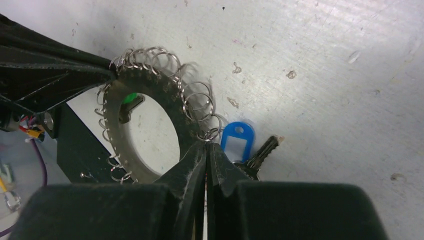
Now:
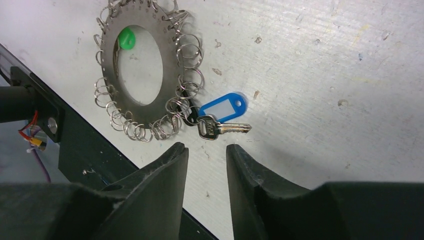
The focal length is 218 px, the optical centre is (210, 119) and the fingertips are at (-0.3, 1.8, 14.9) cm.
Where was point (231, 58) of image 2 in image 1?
[252, 90]
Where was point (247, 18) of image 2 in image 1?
[279, 43]
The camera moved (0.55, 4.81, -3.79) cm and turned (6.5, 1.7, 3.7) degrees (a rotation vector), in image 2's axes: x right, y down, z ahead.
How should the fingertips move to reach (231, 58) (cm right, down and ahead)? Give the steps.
In image 1: (252, 90)
Lens distortion: small
Corrected for the turn = (252, 90) rotated by (-6.5, -1.7, -3.7) degrees = (244, 113)
Disparity in y = 113 − 58 = 55 px
Pixels from centre = 113 − 119 = -6 px
Depth = (focal length × move down − pixels from centre × move ahead) / disparity = (218 × 4.81 − (-6) × (-3.79)) / 55 = (1048.58 − 22.74) / 55 = 1025.84 / 55 = 18.7 cm
Right of the camera = (x − centre x) × depth / focal length = (231 − 210) × 18.7 / 218 = 1.8 cm
Down from the camera = (y − centre y) × depth / focal length = (58 − 119) × 18.7 / 218 = -5.2 cm
From the fingertips = (right, down, depth) − fingertips = (1.8, -5.2, 18.7) − (-0.3, 1.8, 14.9) = (2.1, -7.0, 3.8) cm
Between the fingers? no
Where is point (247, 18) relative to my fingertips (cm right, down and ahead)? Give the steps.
In image 1: (279, 43)
Lens distortion: small
Corrected for the turn = (279, 43) rotated by (-6.5, -1.7, -3.7) degrees = (266, 66)
Disparity in y = 66 − 18 = 48 px
Pixels from centre = 66 − 119 = -53 px
Depth = (focal length × move down − pixels from centre × move ahead) / disparity = (218 × 4.81 − (-53) × (-3.79)) / 48 = (1048.58 − 200.87) / 48 = 847.71 / 48 = 17.7 cm
Right of the camera = (x − centre x) × depth / focal length = (247 − 210) × 17.7 / 218 = 3.0 cm
Down from the camera = (y − centre y) × depth / focal length = (18 − 119) × 17.7 / 218 = -8.2 cm
From the fingertips = (right, down, depth) − fingertips = (3.0, -8.2, 17.7) − (-0.3, 1.8, 14.9) = (3.3, -10.0, 2.8) cm
Between the fingers? no
